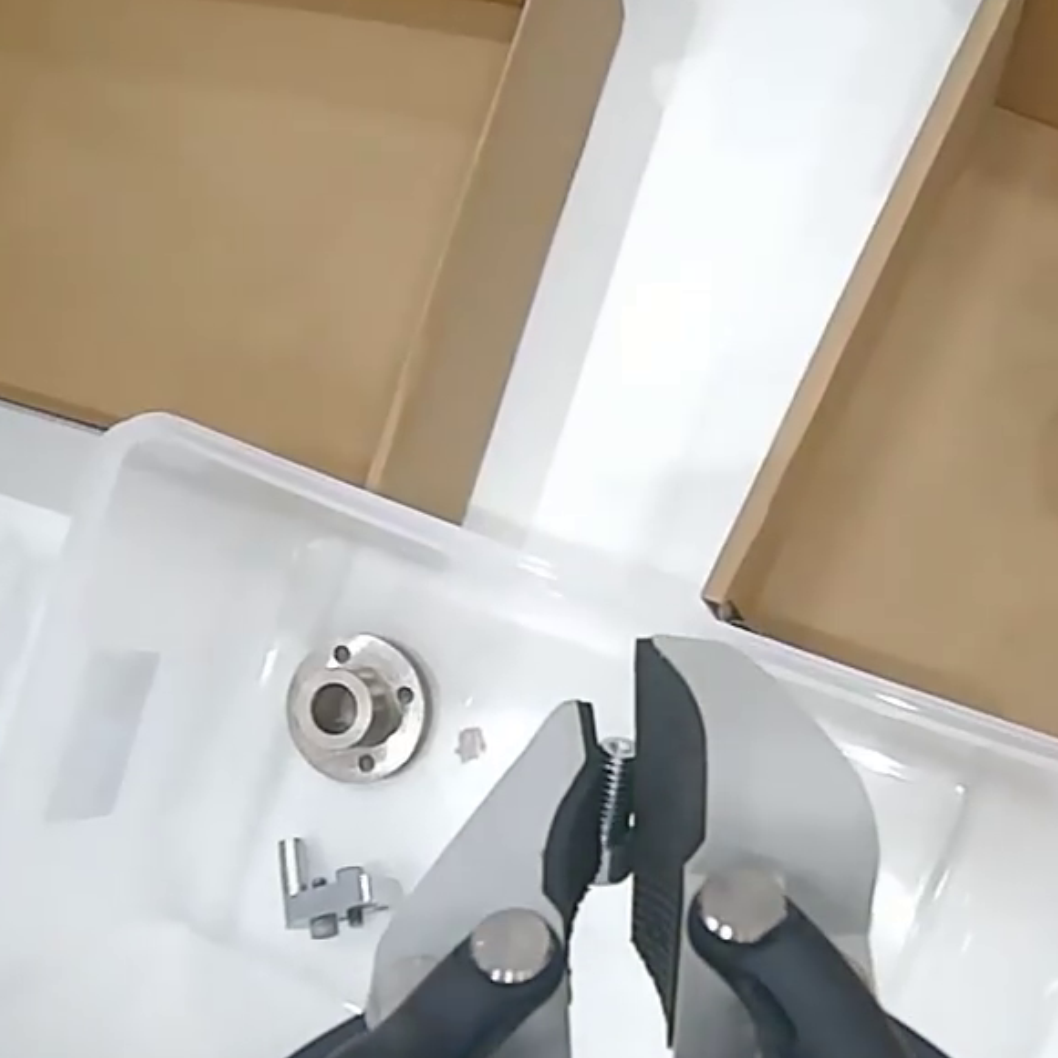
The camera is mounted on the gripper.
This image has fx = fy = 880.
- 4cm of clearance, enough for the flanged metal hub at pixel (x=352, y=708)? Reply YES or NO.
= NO
- what is distance of the small bracket at pixel (x=320, y=900) to the camera
Give it in cm.
= 32.5
- Tell me which of the small threaded screw at pixel (x=611, y=792) and the flanged metal hub at pixel (x=352, y=708) sits nearer to the lens.
= small threaded screw
